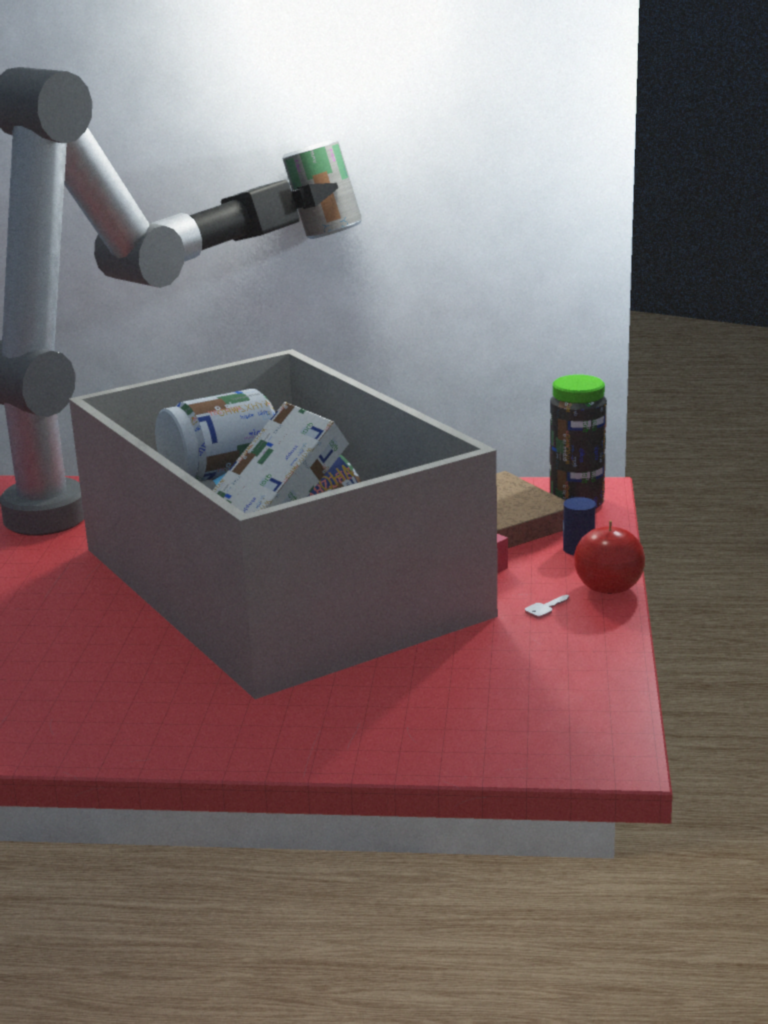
Question: Depth reading at the jar at (211, 431)? I need it in meters.
Answer: About 1.44 m.

Question: Depth reading at the box at (282, 460)? I need it in meters.
Answer: About 1.36 m.

Question: Depth reading at the can at (318, 171)? I need it in meters.
Answer: About 1.88 m.

Question: Depth reading at the spot at (632, 734)? I need it in meters.
Answer: About 1.25 m.

